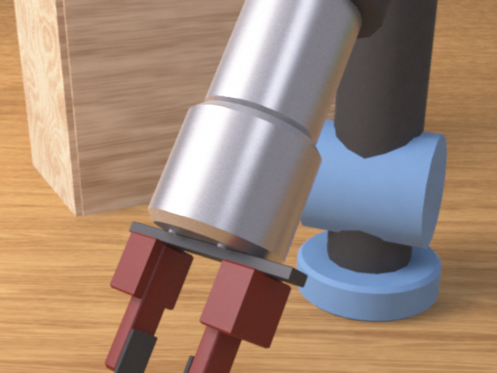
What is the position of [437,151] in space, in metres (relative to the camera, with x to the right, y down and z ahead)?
(0.162, -0.030, 0.629)

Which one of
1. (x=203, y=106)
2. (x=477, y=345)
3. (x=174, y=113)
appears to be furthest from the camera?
(x=174, y=113)

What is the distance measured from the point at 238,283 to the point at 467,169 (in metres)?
0.764

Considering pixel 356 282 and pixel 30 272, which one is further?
pixel 30 272

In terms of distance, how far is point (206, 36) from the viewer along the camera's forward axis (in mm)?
868

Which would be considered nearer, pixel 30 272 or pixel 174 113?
pixel 30 272

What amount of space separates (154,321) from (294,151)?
0.110m

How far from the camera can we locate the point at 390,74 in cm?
60.3

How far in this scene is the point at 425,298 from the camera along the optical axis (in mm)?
657

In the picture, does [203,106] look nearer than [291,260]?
Yes

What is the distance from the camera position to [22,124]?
121.4 cm

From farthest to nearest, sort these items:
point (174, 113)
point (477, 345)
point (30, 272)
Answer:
point (174, 113) → point (30, 272) → point (477, 345)

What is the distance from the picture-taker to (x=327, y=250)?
0.701 m

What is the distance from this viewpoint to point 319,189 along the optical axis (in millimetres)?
639

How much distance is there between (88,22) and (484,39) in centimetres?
139.4

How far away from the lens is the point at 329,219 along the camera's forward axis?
0.650 meters

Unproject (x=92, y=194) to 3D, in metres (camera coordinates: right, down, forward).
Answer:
(-0.183, 0.010, 0.863)

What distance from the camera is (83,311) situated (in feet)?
2.196

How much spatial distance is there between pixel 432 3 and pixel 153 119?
1.254 ft

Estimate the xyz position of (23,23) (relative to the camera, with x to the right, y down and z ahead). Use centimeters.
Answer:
(-28.3, -20.5, 92.6)

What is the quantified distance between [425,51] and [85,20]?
0.376 meters

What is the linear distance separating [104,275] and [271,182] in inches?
17.43

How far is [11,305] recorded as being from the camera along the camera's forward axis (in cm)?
67.9
